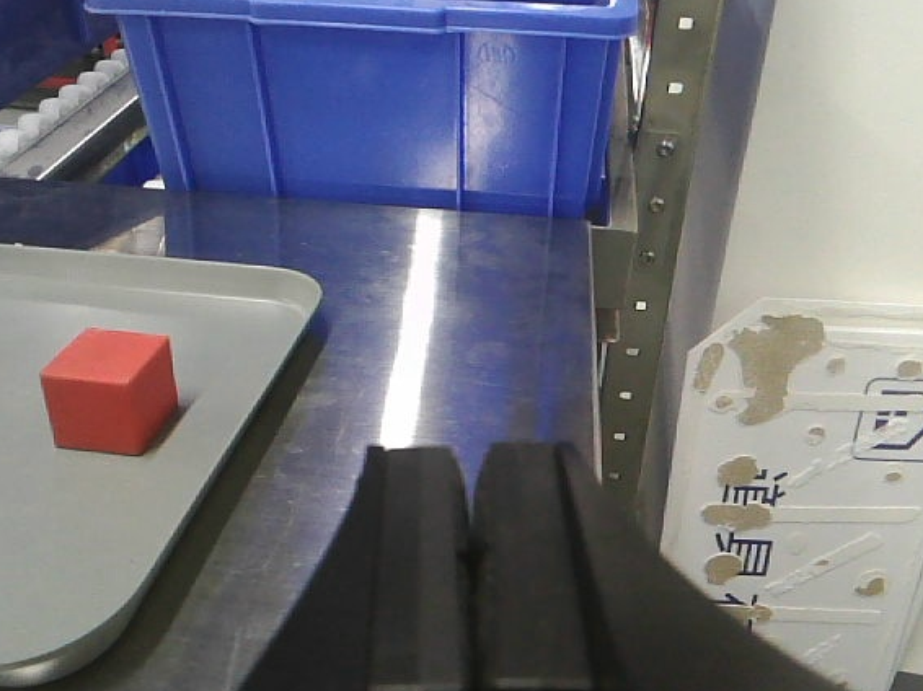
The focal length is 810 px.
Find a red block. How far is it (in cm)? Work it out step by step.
Location: (105, 390)
Endpoints: (42, 385), (178, 397)
Apparent span = √((178 − 42)² + (397 − 385)²) = 137 px
True span ≈ 5.1 cm
Distance = focal length × true span ÷ apparent span = 810 × 5.1 ÷ 137 = 30.2 cm
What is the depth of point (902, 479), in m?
0.87
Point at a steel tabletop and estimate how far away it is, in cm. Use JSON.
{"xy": [439, 292], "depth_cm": 42.8}
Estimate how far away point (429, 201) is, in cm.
54.3
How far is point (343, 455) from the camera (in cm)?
31.3
